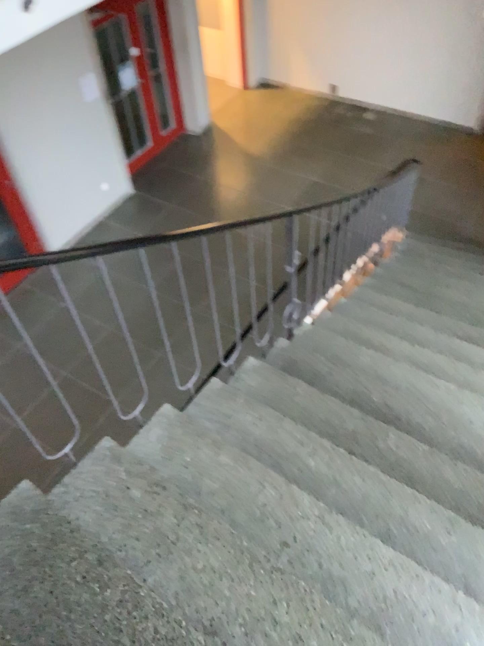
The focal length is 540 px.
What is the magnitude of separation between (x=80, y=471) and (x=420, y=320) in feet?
9.13

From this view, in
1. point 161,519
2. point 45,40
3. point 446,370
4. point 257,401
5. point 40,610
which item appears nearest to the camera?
point 40,610

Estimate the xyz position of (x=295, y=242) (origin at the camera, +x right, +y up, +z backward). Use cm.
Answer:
(27, 37, -273)

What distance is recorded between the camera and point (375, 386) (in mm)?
2875

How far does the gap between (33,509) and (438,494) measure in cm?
155

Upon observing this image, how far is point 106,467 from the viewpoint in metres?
1.88

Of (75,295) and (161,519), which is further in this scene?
(161,519)

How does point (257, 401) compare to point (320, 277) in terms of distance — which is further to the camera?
point (320, 277)

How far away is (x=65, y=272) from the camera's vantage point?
150 centimetres

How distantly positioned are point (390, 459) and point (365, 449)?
0.37 ft

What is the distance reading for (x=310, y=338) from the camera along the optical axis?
3180mm

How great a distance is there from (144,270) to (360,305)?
7.90ft

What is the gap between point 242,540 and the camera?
176 centimetres

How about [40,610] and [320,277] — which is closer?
[40,610]

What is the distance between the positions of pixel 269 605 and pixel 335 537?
0.36 meters

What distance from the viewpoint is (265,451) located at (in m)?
2.23

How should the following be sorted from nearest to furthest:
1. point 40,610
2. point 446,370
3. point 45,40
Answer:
point 40,610, point 45,40, point 446,370

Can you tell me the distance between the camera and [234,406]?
7.91 feet

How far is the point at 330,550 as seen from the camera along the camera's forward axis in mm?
1807

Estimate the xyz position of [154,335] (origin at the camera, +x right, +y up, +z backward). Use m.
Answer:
(-0.31, -0.07, -1.93)

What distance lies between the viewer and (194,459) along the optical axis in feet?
6.76

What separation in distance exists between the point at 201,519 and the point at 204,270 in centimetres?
88

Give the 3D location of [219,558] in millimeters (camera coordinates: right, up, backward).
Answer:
(-66, -741, -1658)
